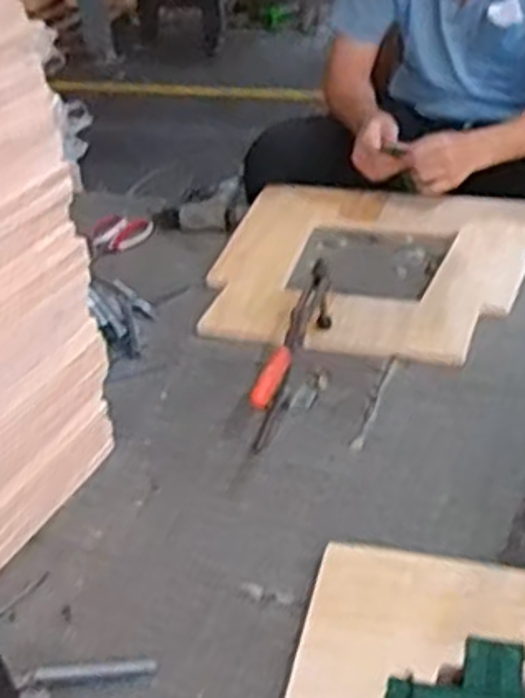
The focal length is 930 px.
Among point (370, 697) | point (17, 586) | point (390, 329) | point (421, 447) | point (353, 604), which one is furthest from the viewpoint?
point (390, 329)

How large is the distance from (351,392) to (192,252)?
0.446 meters

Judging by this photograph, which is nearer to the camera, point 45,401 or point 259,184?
point 45,401

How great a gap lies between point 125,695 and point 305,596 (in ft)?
0.602

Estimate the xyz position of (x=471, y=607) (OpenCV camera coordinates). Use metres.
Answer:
(0.185, 0.229, 0.814)

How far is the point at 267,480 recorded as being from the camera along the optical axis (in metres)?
1.020

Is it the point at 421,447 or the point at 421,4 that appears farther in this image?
the point at 421,4

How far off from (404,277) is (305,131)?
0.449 m

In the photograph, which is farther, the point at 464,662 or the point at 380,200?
the point at 380,200

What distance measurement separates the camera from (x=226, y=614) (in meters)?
0.852

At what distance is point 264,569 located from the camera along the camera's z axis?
0.896 meters

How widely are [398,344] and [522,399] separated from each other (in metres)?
0.193

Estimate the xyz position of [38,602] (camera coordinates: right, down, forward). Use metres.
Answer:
(-0.213, 0.242, 0.889)

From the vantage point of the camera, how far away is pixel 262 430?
108.2cm

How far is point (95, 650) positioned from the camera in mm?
830

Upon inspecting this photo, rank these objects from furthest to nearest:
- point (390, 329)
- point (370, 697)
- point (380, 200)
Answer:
point (380, 200) → point (390, 329) → point (370, 697)

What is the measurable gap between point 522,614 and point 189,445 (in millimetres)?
441

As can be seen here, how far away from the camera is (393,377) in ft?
3.791

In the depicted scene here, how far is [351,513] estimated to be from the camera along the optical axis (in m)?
0.972

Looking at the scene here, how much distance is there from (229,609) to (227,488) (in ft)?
0.603

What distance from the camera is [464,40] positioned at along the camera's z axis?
1.648 m

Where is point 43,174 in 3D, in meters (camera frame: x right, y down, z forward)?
(-0.208, -0.166, 0.888)

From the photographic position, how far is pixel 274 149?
1.690 metres
